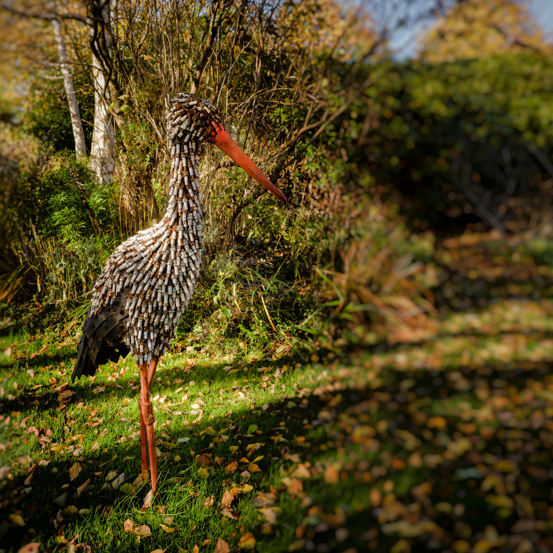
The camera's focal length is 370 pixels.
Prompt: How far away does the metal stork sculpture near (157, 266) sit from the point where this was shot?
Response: 49.7 inches.

